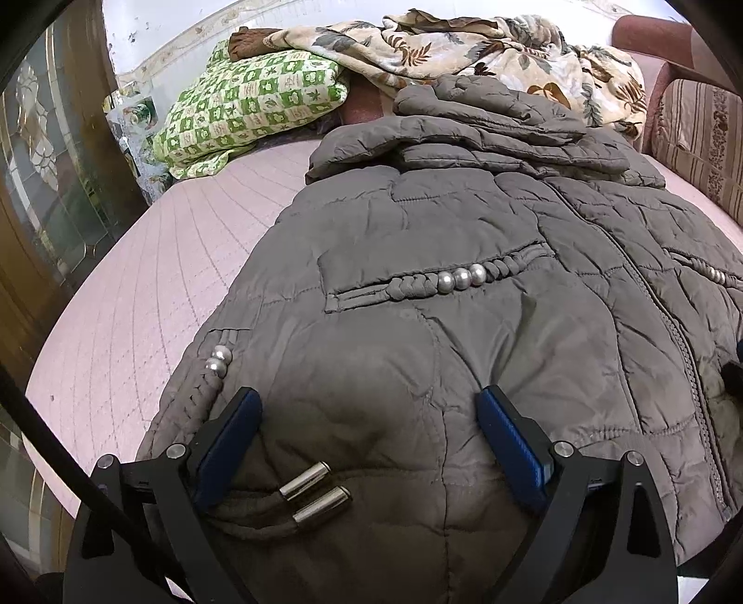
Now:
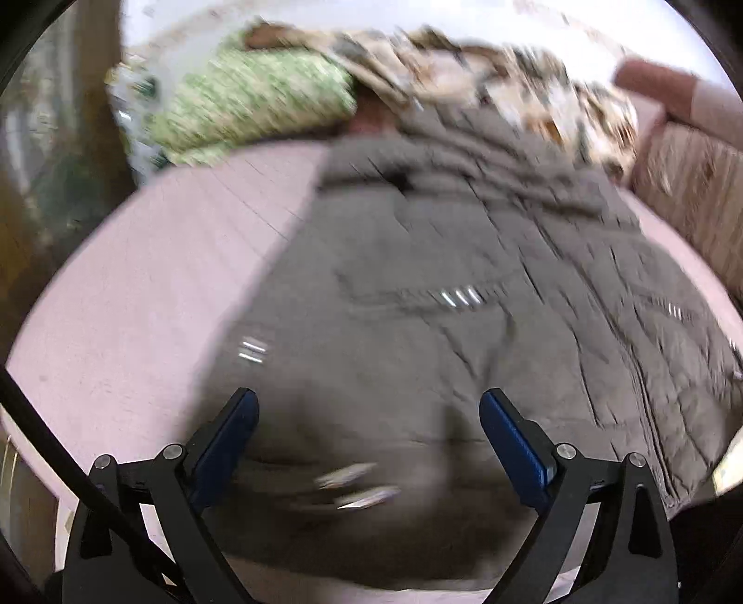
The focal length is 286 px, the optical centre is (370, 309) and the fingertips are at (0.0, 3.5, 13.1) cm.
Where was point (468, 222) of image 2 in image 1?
[472, 191]
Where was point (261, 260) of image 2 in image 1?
[247, 259]
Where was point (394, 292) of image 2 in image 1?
[382, 277]
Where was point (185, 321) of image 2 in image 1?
[174, 331]
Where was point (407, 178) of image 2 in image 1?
[400, 154]
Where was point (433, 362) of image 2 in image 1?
[433, 355]
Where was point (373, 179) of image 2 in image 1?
[368, 161]
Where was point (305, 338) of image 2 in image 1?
[280, 341]
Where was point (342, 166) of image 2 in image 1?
[328, 150]
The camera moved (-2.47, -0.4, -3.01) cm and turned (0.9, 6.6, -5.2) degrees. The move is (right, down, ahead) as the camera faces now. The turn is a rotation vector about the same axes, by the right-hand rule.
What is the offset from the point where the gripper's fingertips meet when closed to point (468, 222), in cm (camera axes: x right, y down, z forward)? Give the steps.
Match in image 1: (472, 191)
Lens distortion: too large to triangulate
Estimated depth ≈ 24.8 cm
Right of the camera ≈ 9.2 cm
Down from the camera ≈ -8.2 cm
From the fingertips = (right, down, depth) - fingertips = (9.2, -8.2, 24.8) - (0.0, 3.5, 13.1) = (9.2, -11.7, 11.7) cm
Is that point where the fingertips would close? no
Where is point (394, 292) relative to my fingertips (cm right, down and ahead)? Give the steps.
Match in image 1: (382, 277)
Lens distortion: small
Without the rotation = (382, 277) rotated by (-0.9, -6.6, 5.2) degrees = (352, 281)
Parallax in x = 352 - 394 = -42 px
Pixels from centre = 352 - 370 = -18 px
Depth = (focal length × move right - pixels from centre × move ahead) / parallax = (286 × (-2.47) - (-18) × (-3.01)) / (-42) = (-706.42 - 54.18) / (-42) = -760.6 / (-42) = 18.1 cm
Right of the camera = (x - centre x) × depth / focal length = (394 - 370) × 18.1 / 286 = 1.5 cm
Down from the camera = (y - centre y) × depth / focal length = (292 - 309) × 18.1 / 286 = -1.1 cm
From the fingertips = (right, down, depth) - fingertips = (1.5, -1.1, 18.1) - (0.0, 3.5, 13.1) = (1.5, -4.6, 5.0) cm
Is that point where the fingertips would close? no
